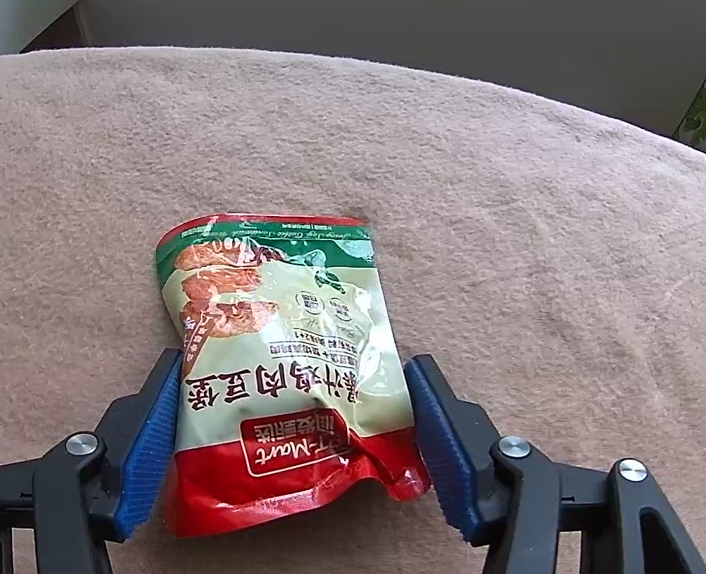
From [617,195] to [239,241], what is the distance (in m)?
0.17

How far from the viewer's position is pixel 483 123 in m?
0.19

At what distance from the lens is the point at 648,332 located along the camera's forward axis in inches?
5.58

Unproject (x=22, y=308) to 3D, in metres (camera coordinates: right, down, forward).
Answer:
(-0.114, 0.010, 0.119)

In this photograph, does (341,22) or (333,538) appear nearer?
(333,538)

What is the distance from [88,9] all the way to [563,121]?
763 millimetres

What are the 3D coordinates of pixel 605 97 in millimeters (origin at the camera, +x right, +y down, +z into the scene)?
(444, -305, 600)

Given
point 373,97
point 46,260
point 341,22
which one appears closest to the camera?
point 46,260

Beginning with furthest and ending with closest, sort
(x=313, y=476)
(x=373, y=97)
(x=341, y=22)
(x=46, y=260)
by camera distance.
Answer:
(x=341, y=22) > (x=373, y=97) > (x=46, y=260) > (x=313, y=476)

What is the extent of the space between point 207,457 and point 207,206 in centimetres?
9.2

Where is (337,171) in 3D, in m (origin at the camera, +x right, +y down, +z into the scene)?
(-0.006, -0.044, 0.163)

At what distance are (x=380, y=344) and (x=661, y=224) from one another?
0.16 metres

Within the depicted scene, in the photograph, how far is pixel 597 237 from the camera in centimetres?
16.2

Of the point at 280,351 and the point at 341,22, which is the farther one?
the point at 341,22

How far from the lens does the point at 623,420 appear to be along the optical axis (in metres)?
0.12

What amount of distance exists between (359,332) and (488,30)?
24.04 inches

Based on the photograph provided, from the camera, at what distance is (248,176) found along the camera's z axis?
157 mm

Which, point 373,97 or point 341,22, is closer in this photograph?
point 373,97

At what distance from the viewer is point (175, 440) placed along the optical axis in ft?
0.31

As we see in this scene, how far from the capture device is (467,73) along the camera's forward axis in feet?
2.01

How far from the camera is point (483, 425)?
0.294 ft

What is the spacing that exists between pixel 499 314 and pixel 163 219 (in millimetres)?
122

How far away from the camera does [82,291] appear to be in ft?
0.41
